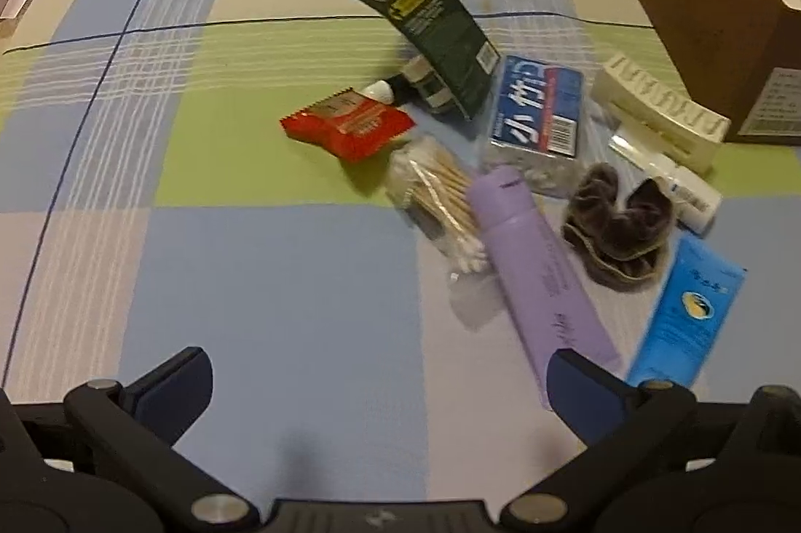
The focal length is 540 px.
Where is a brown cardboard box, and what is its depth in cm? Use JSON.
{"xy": [777, 25], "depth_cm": 22.4}
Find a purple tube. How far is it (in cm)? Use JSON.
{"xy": [550, 308], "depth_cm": 22.5}
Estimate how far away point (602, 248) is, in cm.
24.6
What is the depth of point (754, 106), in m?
0.28
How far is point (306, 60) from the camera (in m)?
0.34
